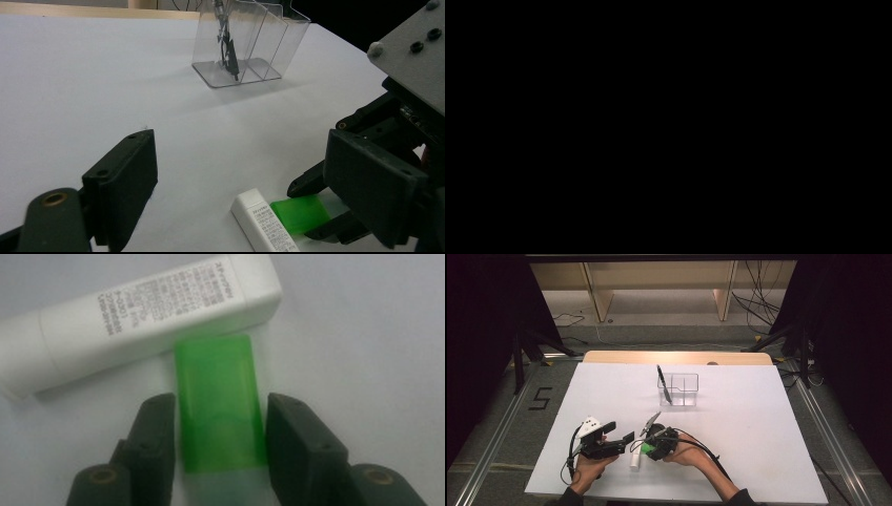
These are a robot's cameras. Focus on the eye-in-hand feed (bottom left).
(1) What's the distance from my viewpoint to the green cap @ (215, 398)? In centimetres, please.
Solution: 10 centimetres
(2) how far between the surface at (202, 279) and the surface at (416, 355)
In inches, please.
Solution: 3 inches
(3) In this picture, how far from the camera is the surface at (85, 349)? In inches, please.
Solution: 4 inches
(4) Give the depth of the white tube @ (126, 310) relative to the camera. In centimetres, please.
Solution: 10 centimetres
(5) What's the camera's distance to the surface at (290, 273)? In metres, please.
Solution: 0.13 metres
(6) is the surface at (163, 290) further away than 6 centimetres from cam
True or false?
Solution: true
